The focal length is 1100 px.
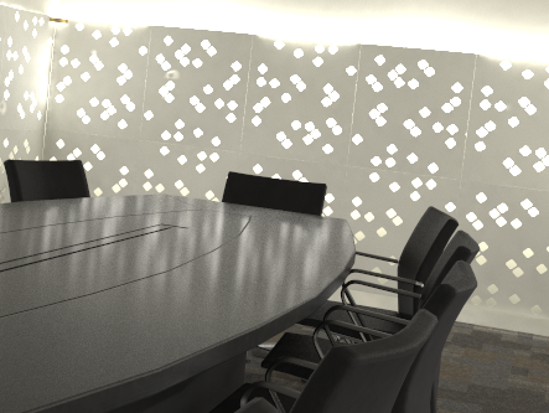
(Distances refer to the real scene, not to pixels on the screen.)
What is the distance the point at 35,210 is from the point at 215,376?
86 centimetres

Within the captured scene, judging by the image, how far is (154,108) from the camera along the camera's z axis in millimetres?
6153

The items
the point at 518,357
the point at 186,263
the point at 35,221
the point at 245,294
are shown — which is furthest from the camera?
the point at 518,357

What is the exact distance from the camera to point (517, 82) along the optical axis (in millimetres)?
5679

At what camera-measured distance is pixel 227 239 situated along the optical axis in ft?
10.4

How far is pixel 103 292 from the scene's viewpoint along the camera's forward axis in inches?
85.8

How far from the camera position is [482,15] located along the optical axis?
582cm

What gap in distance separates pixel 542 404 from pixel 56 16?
3.59 meters

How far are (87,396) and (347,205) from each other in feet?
14.8

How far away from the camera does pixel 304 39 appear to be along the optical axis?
594cm

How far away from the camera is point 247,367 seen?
4.41 m

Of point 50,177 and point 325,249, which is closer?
point 325,249

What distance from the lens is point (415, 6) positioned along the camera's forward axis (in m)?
5.90

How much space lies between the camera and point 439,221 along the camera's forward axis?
12.3 feet

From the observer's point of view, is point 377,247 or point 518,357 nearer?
point 518,357

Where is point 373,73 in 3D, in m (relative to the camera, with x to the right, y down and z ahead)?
(0.52, -0.70, 5.83)

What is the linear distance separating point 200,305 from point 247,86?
394 centimetres

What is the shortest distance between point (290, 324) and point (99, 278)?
42 centimetres

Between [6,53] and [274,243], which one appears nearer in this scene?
[274,243]

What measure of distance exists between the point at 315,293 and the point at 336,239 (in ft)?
3.34

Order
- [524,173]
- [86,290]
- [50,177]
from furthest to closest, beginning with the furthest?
[524,173] > [50,177] > [86,290]

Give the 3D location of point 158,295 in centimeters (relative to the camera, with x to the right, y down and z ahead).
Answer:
(-24, 18, 221)

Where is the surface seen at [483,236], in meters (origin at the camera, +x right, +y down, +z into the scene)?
(1.07, 0.15, 5.76)
